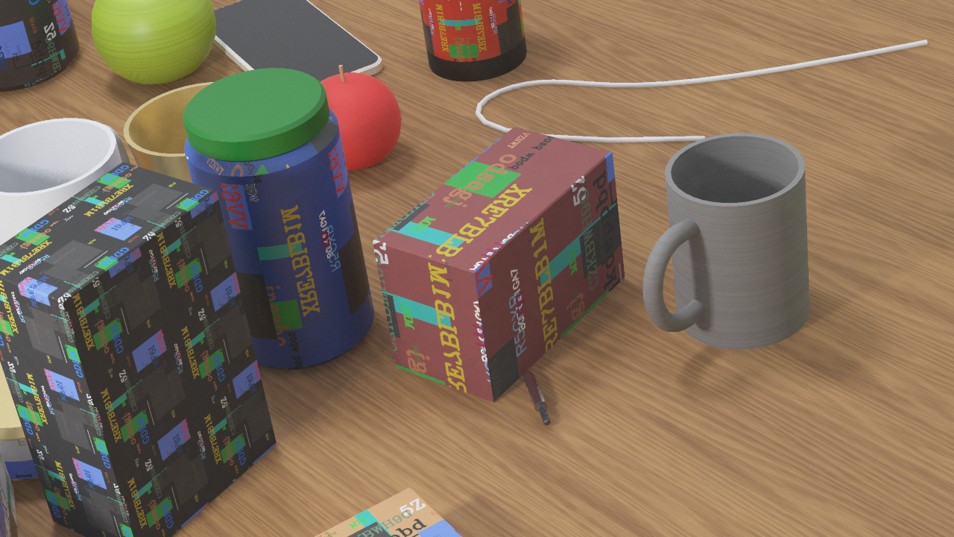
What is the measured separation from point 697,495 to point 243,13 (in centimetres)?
62.0

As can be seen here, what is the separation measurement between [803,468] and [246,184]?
0.998ft

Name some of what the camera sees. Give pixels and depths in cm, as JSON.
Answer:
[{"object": "plug", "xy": [536, 395], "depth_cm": 95.9}, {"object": "box", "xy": [501, 262], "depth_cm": 94.1}]

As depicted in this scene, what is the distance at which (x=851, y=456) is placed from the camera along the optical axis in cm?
90.1

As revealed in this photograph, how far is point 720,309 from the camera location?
3.181 ft

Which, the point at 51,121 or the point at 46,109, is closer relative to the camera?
the point at 51,121

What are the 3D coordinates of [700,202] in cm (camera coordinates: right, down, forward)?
(11.0, -3.3, 93.8)

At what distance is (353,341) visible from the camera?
101.4cm

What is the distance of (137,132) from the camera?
1105 mm

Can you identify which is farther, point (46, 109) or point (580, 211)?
point (46, 109)

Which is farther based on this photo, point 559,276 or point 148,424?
point 559,276

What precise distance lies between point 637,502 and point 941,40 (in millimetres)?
473

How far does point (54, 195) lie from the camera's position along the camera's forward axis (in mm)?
992

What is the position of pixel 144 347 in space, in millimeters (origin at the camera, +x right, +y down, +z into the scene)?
(-151, 36, 865)

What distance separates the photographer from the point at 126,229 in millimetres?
858

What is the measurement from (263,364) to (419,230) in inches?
4.75

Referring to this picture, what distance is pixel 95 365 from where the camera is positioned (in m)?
0.842

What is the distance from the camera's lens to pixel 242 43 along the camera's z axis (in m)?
1.327
